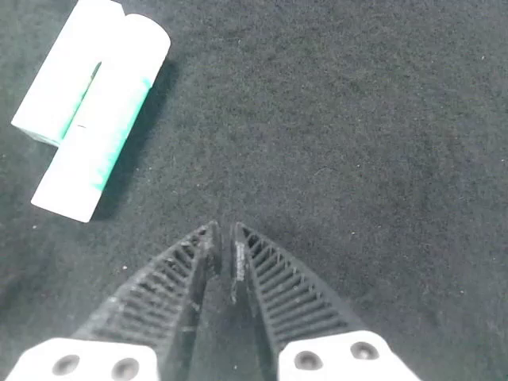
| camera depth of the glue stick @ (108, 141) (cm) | 13 |
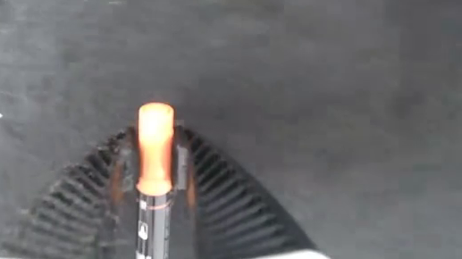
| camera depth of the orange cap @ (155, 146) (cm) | 12 |
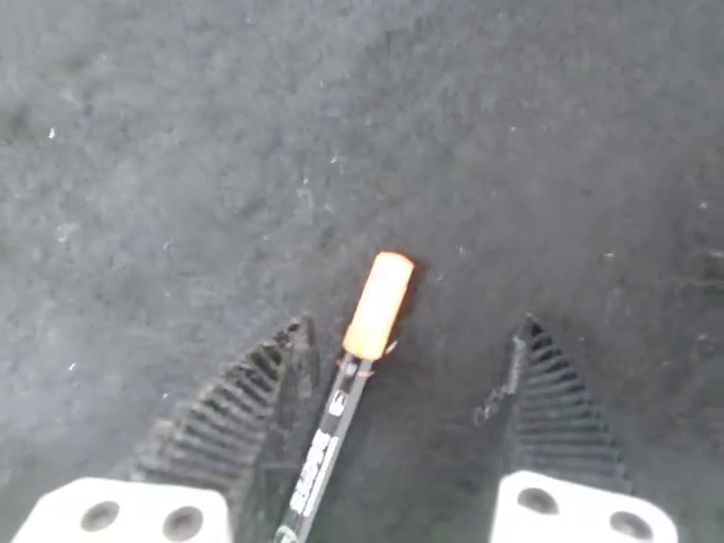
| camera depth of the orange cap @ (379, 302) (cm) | 13 |
